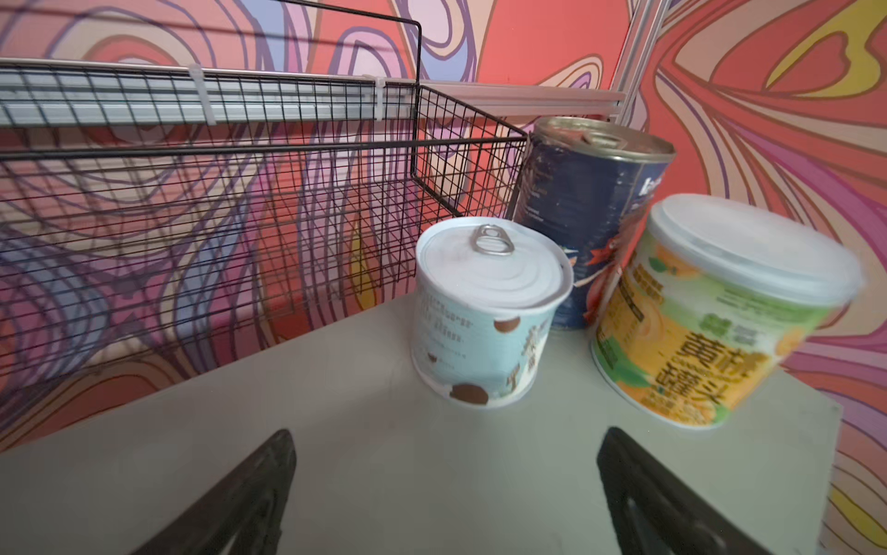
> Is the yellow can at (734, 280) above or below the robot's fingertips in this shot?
above
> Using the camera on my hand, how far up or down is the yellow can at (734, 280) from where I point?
up: 3.2 cm
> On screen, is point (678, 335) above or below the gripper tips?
above
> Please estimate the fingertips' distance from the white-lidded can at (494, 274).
7.2 cm
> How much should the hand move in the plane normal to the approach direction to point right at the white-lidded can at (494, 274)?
right: 2.3 cm, then up: 2.3 cm
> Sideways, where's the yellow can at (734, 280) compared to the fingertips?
right: 11.2 cm
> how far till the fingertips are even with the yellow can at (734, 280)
4.2 cm
